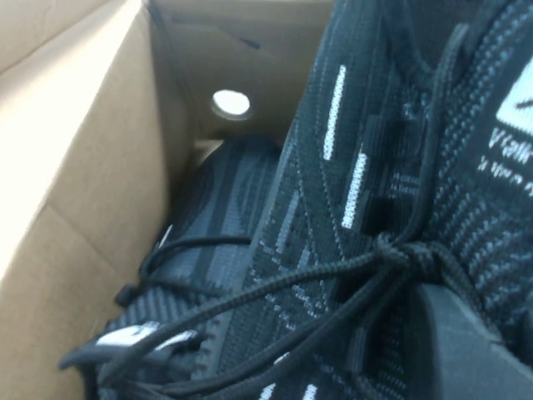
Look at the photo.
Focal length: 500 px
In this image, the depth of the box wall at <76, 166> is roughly 23.7 cm.
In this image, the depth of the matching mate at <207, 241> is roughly 26.7 cm.
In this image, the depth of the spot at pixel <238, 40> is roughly 29.1 cm.
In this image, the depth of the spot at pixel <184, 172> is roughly 35.6 cm.
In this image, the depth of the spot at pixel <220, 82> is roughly 32.5 cm.
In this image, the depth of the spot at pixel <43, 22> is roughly 31.2 cm.
